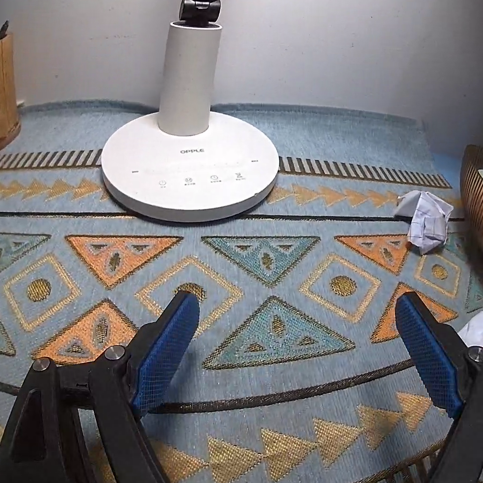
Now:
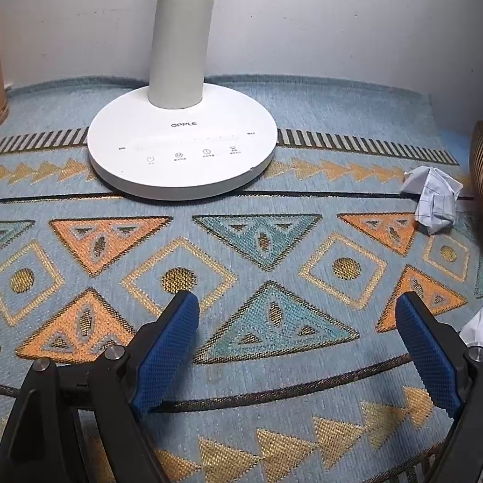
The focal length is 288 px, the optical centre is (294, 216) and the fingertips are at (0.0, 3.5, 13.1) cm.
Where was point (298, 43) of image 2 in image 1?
[298, 73]
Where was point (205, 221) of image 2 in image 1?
[213, 242]
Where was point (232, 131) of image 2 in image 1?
[237, 158]
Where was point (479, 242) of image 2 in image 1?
[470, 260]
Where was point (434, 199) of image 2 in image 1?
[425, 221]
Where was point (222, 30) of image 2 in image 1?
[227, 60]
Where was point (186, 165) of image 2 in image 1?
[195, 189]
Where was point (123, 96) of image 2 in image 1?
[133, 121]
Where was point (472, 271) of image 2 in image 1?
[463, 288]
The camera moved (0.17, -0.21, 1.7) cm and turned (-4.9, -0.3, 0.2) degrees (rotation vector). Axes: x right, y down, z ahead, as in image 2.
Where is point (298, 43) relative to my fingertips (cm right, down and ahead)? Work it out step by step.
In image 1: (298, 73)
Lens distortion: too large to triangulate
Depth ≈ 27.6 cm
Right of the camera ≈ 0.4 cm
Down from the camera ≈ -19.1 cm
Offset = (right, down, depth) - fingertips = (0.4, -19.1, 27.6) - (0.0, 3.5, 13.1) = (0.4, -22.6, 14.5) cm
Between the fingers? no
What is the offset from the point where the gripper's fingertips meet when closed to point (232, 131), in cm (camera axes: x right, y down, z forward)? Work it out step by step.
In image 1: (237, 158)
Lens distortion: small
Corrected for the turn = (237, 158) rotated by (4.9, 0.3, -0.2) degrees = (237, 132)
Parallax in x = 237 - 232 = 5 px, too small to triangulate
Depth ≈ 21.5 cm
Right of the camera ≈ -4.9 cm
Down from the camera ≈ -6.7 cm
Offset = (right, down, depth) - fingertips = (-4.9, -6.7, 21.5) - (0.0, 3.5, 13.1) = (-4.9, -10.2, 8.4) cm
Between the fingers? no
